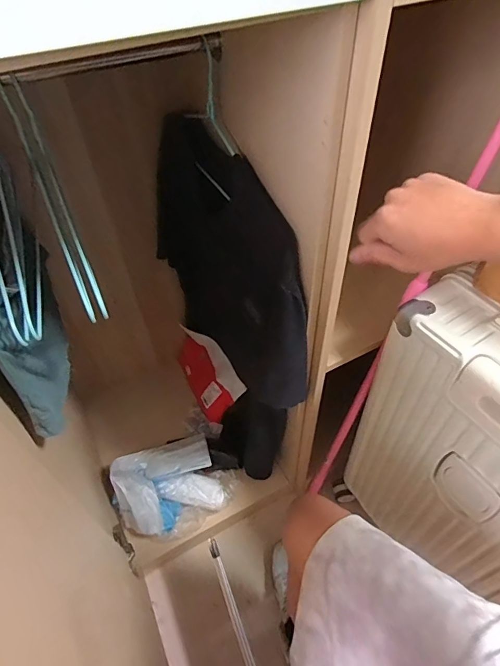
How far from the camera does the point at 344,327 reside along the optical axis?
0.72m

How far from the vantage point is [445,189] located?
33.6cm

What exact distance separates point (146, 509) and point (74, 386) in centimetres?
39.9

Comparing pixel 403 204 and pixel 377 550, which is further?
pixel 377 550

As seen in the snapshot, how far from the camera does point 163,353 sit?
1.19m

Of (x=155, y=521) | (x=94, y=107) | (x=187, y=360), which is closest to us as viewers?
(x=94, y=107)

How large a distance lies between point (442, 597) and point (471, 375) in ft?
0.84

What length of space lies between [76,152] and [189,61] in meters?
0.33

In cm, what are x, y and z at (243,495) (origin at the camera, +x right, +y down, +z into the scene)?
(-1.6, 39.3, 99.6)

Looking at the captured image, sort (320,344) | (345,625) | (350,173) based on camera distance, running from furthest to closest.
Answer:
(320,344)
(345,625)
(350,173)

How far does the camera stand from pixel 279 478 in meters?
1.02

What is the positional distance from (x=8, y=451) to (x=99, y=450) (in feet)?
2.38

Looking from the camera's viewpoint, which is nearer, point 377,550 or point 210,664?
point 377,550

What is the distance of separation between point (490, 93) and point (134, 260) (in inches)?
30.78

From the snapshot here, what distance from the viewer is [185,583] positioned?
92.0 centimetres

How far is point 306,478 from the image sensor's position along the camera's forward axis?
994 mm

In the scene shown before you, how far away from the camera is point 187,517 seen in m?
0.97

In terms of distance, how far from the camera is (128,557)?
0.83 meters

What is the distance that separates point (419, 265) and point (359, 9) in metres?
0.21

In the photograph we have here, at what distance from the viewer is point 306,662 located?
0.52 meters

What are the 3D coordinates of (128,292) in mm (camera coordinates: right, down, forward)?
(-313, -105, 1060)

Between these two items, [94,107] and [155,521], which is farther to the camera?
[155,521]

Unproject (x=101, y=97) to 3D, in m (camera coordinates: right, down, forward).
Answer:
(-0.257, -0.408, 0.714)
